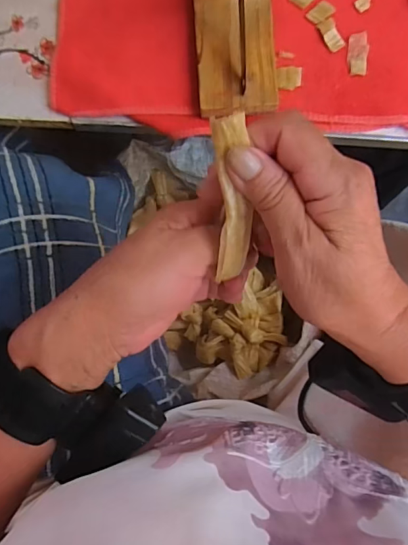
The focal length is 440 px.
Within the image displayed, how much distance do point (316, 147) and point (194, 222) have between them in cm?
8.2

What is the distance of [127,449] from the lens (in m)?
0.253

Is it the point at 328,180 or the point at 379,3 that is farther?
the point at 379,3

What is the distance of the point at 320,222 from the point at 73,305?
129mm

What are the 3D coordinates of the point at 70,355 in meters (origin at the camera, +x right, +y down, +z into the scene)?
(-0.070, 0.044, 0.230)

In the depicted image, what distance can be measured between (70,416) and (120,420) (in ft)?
0.093

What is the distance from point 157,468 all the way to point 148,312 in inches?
3.29

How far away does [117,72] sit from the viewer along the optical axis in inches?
14.17

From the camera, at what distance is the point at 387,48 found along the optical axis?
1.166 feet

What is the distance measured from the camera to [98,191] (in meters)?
0.409

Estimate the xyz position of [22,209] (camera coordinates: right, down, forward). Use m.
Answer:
(-0.145, -0.050, 0.355)

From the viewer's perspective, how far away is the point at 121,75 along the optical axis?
0.359 meters

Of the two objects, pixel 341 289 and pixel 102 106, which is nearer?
pixel 341 289

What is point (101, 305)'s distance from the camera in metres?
0.223

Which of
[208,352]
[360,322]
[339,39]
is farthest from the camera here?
[208,352]

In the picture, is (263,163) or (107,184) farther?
(107,184)

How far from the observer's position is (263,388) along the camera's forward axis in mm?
468

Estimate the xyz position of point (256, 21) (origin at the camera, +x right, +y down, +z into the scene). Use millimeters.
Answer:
(41, -194, 353)

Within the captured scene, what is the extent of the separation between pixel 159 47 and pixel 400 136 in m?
0.205

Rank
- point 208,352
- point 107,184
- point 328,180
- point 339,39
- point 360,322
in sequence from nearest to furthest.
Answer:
point 328,180 < point 360,322 < point 339,39 < point 107,184 < point 208,352

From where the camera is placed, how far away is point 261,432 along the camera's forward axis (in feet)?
0.947

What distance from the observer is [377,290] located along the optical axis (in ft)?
0.705

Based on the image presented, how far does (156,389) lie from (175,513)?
0.217 m
